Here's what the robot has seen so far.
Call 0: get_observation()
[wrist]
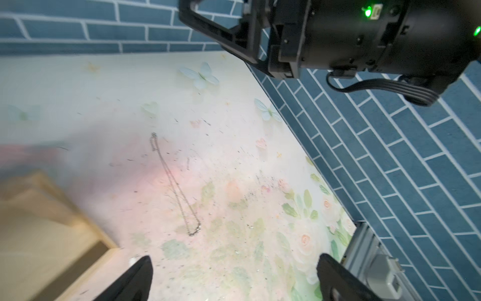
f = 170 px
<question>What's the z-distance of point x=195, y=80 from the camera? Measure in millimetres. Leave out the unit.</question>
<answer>464</answer>
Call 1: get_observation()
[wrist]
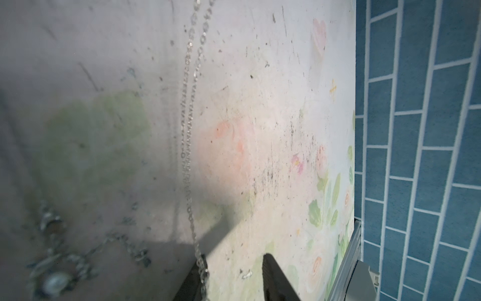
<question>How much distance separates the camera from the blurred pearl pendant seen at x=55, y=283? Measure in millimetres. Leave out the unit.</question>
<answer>55</answer>
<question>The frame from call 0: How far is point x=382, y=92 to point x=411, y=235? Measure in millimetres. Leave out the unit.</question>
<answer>386</answer>
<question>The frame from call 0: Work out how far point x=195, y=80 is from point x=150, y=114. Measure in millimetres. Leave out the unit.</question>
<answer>168</answer>
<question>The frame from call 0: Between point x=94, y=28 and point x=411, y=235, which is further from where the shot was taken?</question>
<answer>point x=411, y=235</answer>
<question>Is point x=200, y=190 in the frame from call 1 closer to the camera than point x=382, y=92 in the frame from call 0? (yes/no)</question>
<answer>Yes</answer>
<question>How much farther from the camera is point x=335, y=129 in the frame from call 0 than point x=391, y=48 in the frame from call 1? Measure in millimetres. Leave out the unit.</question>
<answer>238</answer>
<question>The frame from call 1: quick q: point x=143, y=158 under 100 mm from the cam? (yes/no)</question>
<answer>Yes</answer>
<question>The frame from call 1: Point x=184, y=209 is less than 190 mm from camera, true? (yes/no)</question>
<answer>Yes</answer>
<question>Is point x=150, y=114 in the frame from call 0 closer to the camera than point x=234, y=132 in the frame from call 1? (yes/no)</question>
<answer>No</answer>
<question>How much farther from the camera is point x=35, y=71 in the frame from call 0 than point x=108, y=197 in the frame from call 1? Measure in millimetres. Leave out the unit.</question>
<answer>236</answer>
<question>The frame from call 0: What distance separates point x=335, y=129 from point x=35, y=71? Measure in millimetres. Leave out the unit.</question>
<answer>702</answer>
